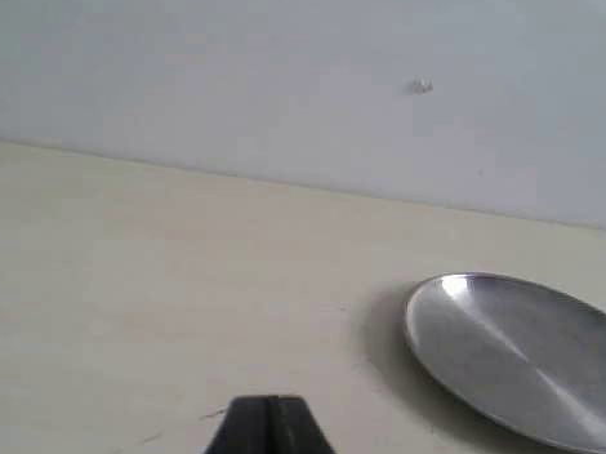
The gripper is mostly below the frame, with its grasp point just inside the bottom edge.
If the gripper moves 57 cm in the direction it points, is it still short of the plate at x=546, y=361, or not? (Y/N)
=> N.
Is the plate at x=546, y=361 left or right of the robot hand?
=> Should be right.
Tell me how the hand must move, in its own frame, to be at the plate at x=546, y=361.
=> It's 21.1 cm to the right, 16.1 cm down and 33.0 cm forward.
